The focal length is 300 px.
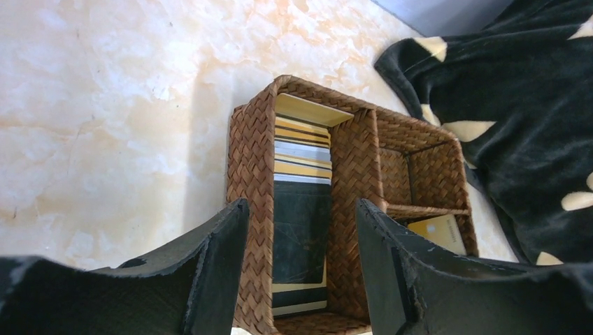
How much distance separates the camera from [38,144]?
0.651 ft

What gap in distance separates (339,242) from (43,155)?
0.241 meters

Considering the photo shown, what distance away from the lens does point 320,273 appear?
29.0cm

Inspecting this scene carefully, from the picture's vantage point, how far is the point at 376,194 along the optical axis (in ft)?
0.868

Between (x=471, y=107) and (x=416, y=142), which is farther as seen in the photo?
(x=471, y=107)

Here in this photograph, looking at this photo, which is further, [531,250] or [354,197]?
[531,250]

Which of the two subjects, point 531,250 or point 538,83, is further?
point 531,250

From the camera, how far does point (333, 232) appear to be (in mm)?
297

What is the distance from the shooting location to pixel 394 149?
388 mm

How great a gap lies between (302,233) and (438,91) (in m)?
0.317

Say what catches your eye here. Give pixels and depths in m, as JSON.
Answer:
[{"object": "wicker tray", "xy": [248, 160], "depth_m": 0.235}]

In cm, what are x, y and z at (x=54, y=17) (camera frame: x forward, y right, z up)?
(22.0, -18.2, 11.1)

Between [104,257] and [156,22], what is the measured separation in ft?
0.651

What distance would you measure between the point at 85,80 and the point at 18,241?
0.117 metres

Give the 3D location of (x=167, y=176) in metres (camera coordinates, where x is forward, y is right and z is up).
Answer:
(0.240, -0.107, -0.007)

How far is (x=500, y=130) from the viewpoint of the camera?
0.427 m

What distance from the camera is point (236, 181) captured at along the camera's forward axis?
0.247 metres

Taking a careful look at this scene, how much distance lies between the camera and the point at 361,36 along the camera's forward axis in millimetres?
429
